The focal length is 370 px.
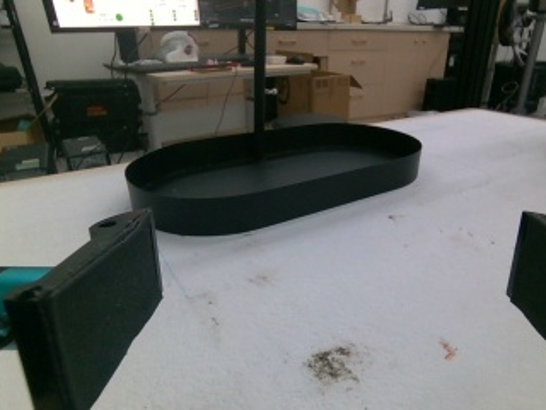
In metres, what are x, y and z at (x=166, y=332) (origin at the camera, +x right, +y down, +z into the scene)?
(-0.052, 0.063, 0.186)

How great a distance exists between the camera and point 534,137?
506mm

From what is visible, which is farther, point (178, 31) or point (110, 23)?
point (178, 31)

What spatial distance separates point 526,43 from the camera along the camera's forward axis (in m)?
3.04

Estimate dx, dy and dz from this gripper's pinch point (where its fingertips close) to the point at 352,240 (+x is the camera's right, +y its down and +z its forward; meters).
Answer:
(0.040, 0.018, 0.149)

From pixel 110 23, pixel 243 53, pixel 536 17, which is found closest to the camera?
pixel 110 23

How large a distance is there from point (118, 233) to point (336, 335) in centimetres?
13.3

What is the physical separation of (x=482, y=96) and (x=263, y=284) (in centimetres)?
330.3

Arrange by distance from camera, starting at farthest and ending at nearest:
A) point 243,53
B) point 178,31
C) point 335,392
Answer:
1. point 243,53
2. point 178,31
3. point 335,392

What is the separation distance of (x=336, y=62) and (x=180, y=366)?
2.99 metres

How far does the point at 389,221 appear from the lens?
28.5cm

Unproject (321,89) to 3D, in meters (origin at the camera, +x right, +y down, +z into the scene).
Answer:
(0.301, -0.707, 2.260)

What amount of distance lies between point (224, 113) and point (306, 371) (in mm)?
1953

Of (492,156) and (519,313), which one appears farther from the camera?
(492,156)

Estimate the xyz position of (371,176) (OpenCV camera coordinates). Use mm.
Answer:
(86, -25, 318)

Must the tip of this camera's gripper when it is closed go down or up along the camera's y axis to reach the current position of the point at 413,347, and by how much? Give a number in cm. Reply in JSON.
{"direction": "down", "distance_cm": 6.0}

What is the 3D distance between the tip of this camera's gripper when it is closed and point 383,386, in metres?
0.09

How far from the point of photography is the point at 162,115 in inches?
74.48

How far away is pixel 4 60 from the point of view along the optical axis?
254.3cm

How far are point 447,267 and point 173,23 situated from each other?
1.73 m

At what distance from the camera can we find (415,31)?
302.6 centimetres

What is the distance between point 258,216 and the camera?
276mm

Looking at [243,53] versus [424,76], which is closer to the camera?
[243,53]

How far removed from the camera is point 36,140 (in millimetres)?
2236

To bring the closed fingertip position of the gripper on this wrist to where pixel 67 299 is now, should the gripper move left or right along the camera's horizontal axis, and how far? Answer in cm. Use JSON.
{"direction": "left", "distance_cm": 4.9}

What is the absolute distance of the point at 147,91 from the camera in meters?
1.71

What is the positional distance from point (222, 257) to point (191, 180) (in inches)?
5.72
